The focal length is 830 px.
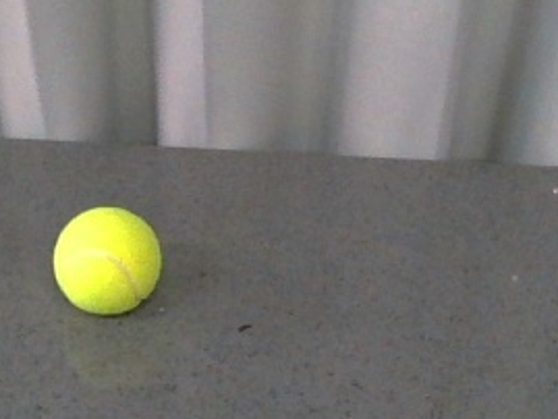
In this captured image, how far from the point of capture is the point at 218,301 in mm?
551

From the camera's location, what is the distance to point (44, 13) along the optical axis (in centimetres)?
65.6

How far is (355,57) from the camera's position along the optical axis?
0.699 meters

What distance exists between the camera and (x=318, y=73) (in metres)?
0.723

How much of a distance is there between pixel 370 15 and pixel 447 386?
318 millimetres

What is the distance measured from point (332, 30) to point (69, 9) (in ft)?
0.725

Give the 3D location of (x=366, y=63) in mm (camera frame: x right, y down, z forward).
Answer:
(73, -124, 701)

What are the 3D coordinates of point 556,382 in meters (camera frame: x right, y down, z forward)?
(0.164, 0.102, 0.508)

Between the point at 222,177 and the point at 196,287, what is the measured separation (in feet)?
0.483

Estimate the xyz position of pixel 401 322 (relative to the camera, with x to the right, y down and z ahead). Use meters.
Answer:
(0.078, 0.072, 0.545)

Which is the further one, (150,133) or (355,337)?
(150,133)

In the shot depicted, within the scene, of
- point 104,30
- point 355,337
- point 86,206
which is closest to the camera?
point 355,337

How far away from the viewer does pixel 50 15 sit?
0.659 meters

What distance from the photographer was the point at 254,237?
2.015 ft

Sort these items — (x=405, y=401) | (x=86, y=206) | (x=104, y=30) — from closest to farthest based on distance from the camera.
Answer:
1. (x=405, y=401)
2. (x=86, y=206)
3. (x=104, y=30)

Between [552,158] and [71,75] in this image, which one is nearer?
[71,75]

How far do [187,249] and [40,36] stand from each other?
0.228 meters

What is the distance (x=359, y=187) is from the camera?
0.686 meters

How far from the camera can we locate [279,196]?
0.668 m

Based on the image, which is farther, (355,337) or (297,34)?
(297,34)

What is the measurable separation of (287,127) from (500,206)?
19.7 cm

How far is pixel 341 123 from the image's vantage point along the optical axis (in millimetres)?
741

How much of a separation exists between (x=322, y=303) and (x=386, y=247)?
85 millimetres
